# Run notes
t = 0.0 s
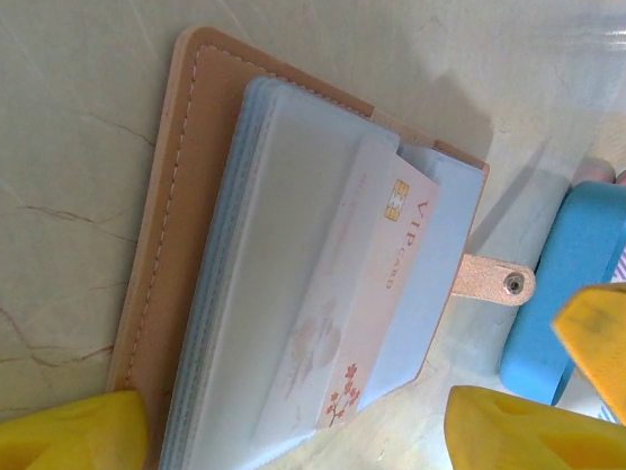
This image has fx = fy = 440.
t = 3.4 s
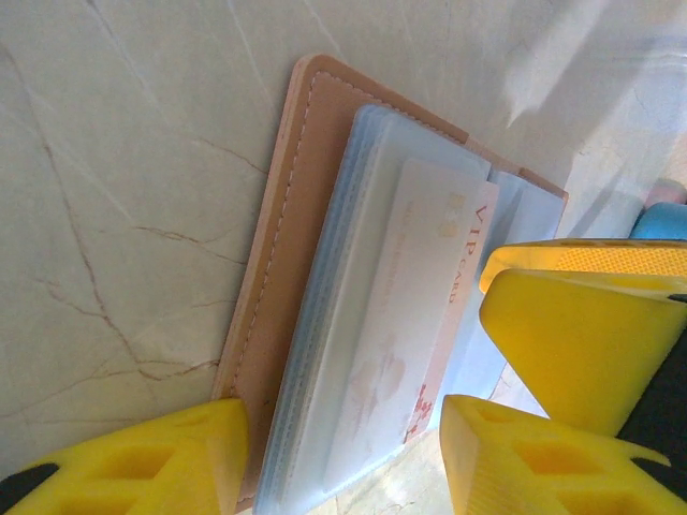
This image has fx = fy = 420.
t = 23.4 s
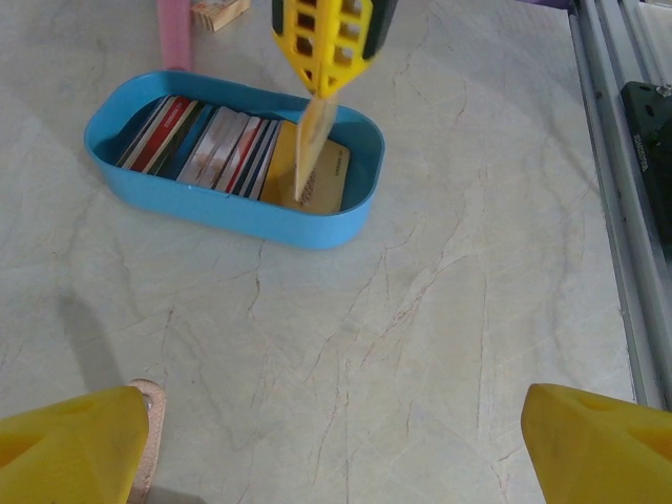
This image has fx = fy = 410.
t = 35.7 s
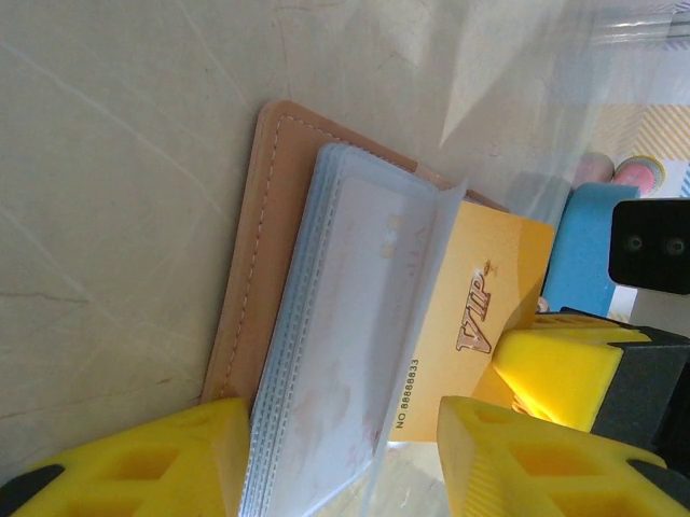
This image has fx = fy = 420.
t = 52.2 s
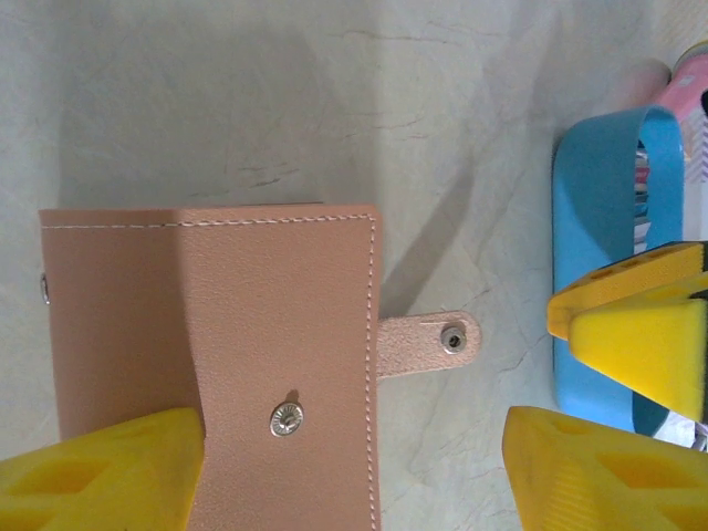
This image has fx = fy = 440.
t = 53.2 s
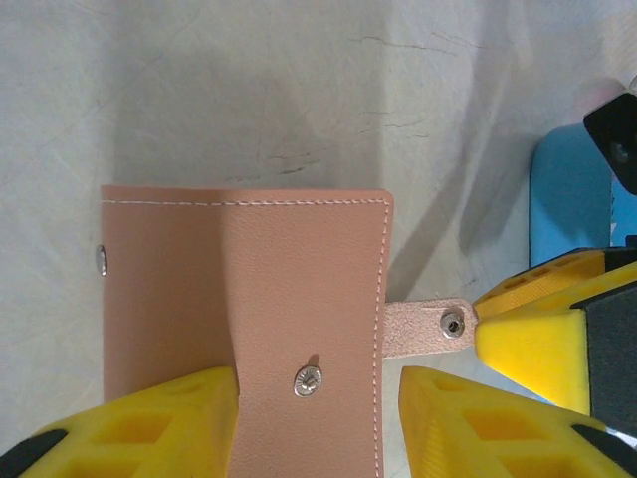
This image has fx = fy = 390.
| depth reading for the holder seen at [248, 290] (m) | 0.087 |
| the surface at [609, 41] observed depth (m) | 0.354 |
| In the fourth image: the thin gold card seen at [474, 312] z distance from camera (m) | 0.145 |
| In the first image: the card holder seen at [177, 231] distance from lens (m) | 0.084 |
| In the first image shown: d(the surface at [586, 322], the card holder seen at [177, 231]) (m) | 0.123 |
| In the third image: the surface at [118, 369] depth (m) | 0.225 |
